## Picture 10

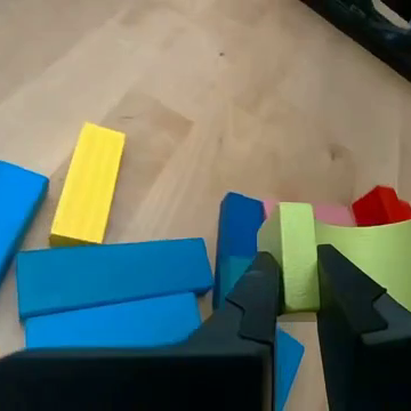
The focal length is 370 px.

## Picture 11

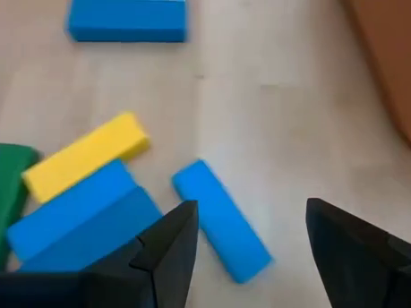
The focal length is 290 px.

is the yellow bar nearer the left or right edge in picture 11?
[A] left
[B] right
[A]
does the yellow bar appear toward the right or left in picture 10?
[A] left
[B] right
[A]
